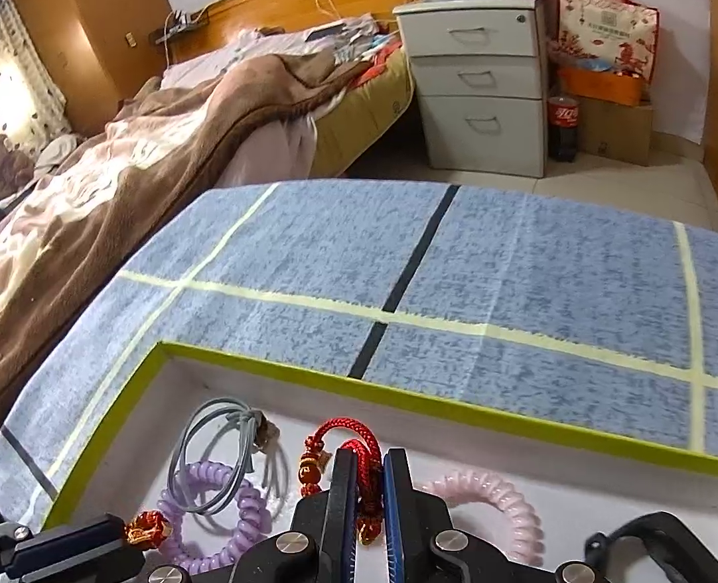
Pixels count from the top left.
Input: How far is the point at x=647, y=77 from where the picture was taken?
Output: 963 millimeters
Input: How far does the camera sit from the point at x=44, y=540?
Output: 97 millimeters
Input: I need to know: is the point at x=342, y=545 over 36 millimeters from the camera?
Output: yes
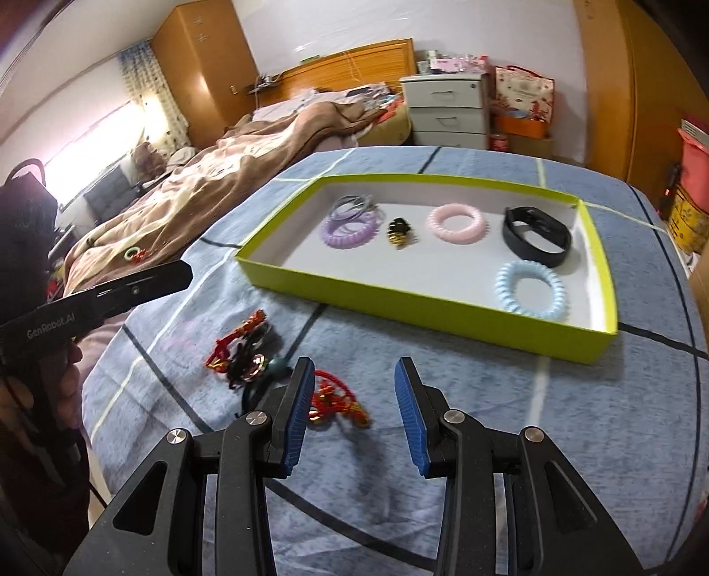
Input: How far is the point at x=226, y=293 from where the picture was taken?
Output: 241 millimeters
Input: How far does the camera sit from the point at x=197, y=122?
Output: 1843 millimeters
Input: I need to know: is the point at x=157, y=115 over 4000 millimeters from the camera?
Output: no
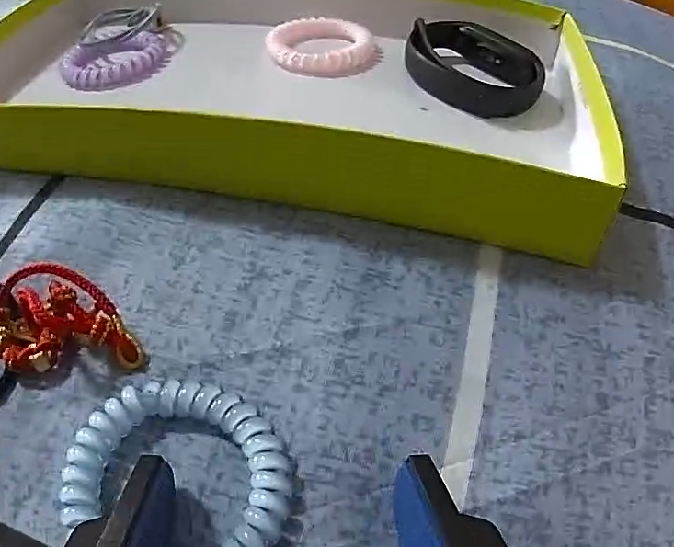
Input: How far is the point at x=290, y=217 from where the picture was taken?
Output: 178 millimeters
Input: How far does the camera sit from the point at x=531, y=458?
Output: 126 millimeters
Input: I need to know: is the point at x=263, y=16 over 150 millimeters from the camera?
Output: yes
